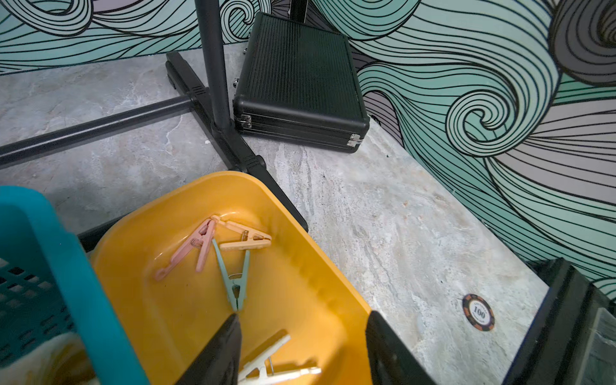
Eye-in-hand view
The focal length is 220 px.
Fingertips to the basket at (54, 300): how far?
Answer: 10.0 inches
Fingertips to the black case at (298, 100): how far?
Answer: 11.7 inches
Fingertips to the white clothespin at (257, 364): how far?
Answer: 5.7 inches
Fingertips to the poker chip: how far?
Answer: 11.8 inches
